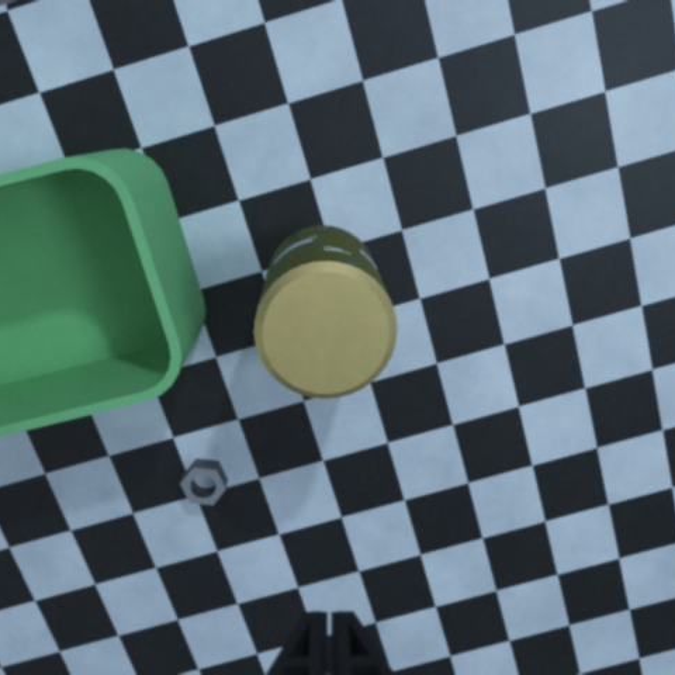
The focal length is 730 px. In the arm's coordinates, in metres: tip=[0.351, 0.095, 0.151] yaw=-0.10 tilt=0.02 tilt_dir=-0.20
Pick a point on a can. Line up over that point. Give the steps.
Can: at (324, 315)
Where the gripper would land: (318, 326)
Gap right in the picture ≈ 0.003 m
Gap up in the picture ≈ 0.004 m
Picture right, in the arm's axes = (cos(yaw), sin(yaw)) = (cos(-0.10), sin(-0.10)) = (0.995, -0.100)
Picture up, in the arm's axes = (-sin(yaw), cos(yaw)) = (0.100, 0.995)
Move = gap right × picture right + gap up × picture up = 0.003 × (0.995, -0.100) + 0.004 × (0.100, 0.995) = (0.003, 0.004) m
New position = tip + move = (0.351, 0.095) + (0.003, 0.004) = (0.354, 0.099) m
Distance to move = √(0.003² + 0.004²) = 0.005 m
Already lined up (within 0.02 m)? 0.005 < 0.02, so yes
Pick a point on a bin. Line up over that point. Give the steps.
Bin: at (34, 298)
Where the gripper would land: (318, 326)
Gap right in the picture ≈ -0.172 m
Gap up in the picture ≈ -0.014 m (measured parallel to the ground, though from here the point appears above the landing spot)
Picture right, in the arm's axes = (cos(yaw), sin(yaw)) = (cos(-0.10), sin(-0.10)) = (0.995, -0.100)
Picture up, in the arm's axes = (-sin(yaw), cos(yaw)) = (0.100, 0.995)
Move = gap right × picture right + gap up × picture up = -0.172 × (0.995, -0.100) + (-0.014) × (0.100, 0.995) = (-0.173, 0.003) m
New position = tip + move = (0.351, 0.095) + (-0.173, 0.003) = (0.178, 0.098) m
Distance to move = √((-0.173)² + 0.003²) = 0.173 m
Already lined up (within 0.02 m)? 0.173 ≥ 0.02, so no
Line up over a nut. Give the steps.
Nut: at (198, 491)
Where the gripper would land: (318, 326)
Gap right in the picture ≈ -0.081 m
Gap up in the picture ≈ -0.145 m
Picture right, in the arm's axes = (cos(yaw), sin(yaw)) = (cos(-0.10), sin(-0.10)) = (0.995, -0.100)
Picture up, in the arm's axes = (-sin(yaw), cos(yaw)) = (0.100, 0.995)
Move = gap right × picture right + gap up × picture up = -0.081 × (0.995, -0.100) + (-0.145) × (0.100, 0.995) = (-0.095, -0.136) m
New position = tip + move = (0.351, 0.095) + (-0.095, -0.136) = (0.256, -0.041) m
Distance to move = √((-0.095)² + (-0.136)²) = 0.166 m
Already lined up (within 0.02 m)? 0.166 ≥ 0.02, so no
